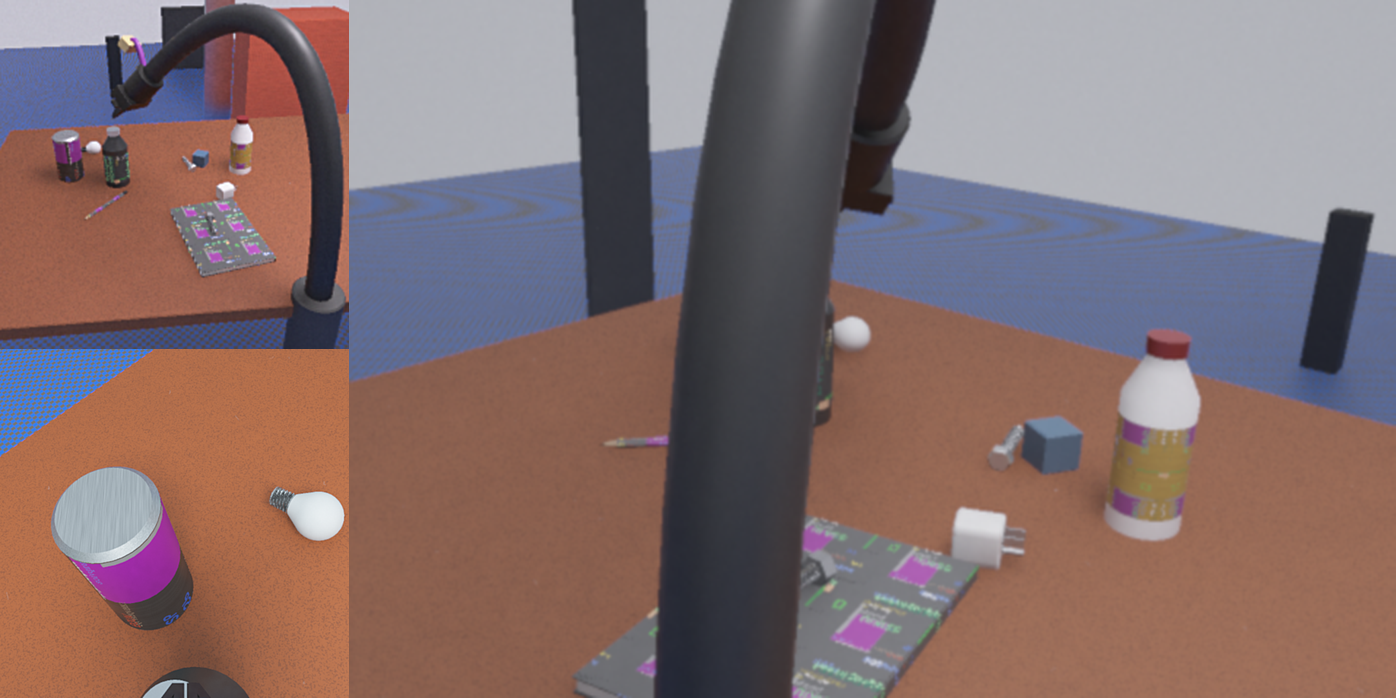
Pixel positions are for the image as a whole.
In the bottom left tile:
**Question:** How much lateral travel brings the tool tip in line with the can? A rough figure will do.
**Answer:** 3 centimeters to the left

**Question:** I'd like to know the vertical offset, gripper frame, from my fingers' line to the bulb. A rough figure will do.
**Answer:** 3 centimeters up

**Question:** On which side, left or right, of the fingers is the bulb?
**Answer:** Right

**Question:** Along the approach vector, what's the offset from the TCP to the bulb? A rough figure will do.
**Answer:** 19 centimeters

